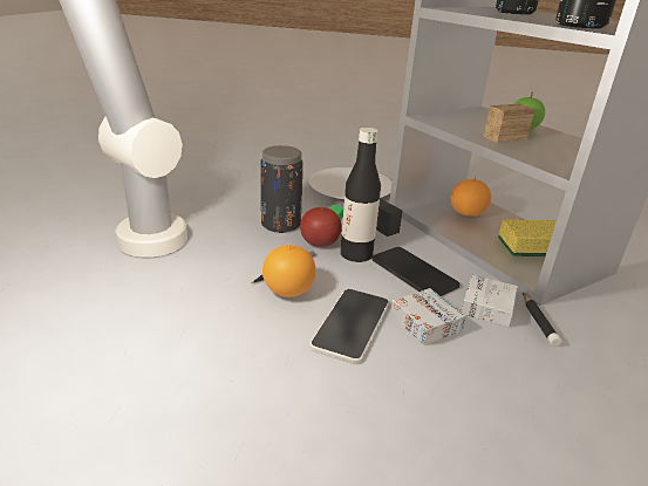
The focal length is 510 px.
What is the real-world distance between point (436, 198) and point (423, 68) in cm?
29.2

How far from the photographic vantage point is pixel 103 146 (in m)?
0.831

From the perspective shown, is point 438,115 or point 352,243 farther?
point 438,115

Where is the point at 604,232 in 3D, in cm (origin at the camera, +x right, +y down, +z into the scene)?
(44.7, -1.7, 82.1)

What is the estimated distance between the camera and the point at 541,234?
3.003ft

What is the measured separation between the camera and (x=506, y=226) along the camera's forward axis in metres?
0.943

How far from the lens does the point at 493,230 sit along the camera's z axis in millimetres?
1008

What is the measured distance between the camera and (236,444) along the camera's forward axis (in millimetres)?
554

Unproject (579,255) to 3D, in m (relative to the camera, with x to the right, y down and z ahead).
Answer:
(0.404, 0.020, 0.812)

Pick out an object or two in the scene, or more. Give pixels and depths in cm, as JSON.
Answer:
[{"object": "box", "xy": [427, 315], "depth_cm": 73.2}, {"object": "block", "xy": [509, 123], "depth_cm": 85.7}, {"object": "phone", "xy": [415, 271], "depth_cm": 87.3}, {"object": "marker", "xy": [541, 321], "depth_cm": 75.9}]

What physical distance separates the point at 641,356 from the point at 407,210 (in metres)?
0.495

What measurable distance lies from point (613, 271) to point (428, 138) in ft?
1.381

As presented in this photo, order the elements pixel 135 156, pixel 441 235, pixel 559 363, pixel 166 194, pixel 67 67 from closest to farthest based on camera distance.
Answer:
pixel 559 363 < pixel 135 156 < pixel 166 194 < pixel 441 235 < pixel 67 67

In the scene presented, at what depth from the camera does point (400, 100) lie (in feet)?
6.514

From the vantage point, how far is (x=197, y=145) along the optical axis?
1.403m

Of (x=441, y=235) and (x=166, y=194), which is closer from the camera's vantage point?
(x=166, y=194)

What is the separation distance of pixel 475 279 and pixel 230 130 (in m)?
0.975

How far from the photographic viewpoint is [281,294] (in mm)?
776
